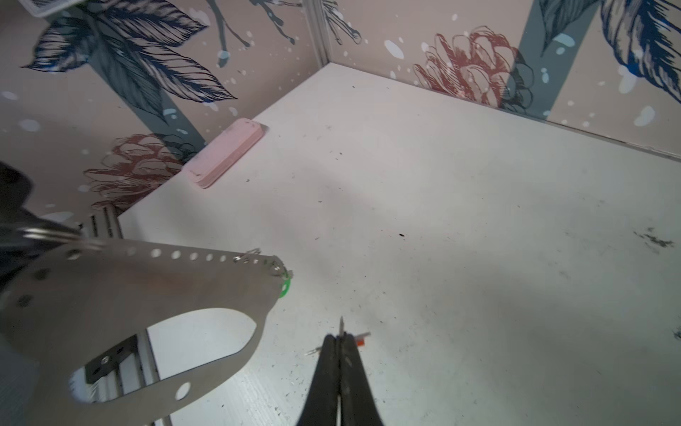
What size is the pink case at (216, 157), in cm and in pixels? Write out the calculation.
Physical span: about 19.9 cm
Edge pixels: (192, 179), (257, 122)
Span in pixels = sqrt((257 - 192)^2 + (179 - 122)^2) = 86 px
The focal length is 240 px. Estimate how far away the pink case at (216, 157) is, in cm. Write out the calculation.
Distance = focal length * physical span / span in pixels = 240 * 19.9 / 86 = 55.5 cm
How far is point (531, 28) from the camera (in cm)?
40.2
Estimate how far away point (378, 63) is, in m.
0.671
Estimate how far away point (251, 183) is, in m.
0.525
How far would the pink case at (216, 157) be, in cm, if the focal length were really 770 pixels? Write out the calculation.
Distance = focal length * physical span / span in pixels = 770 * 19.9 / 86 = 178.2 cm
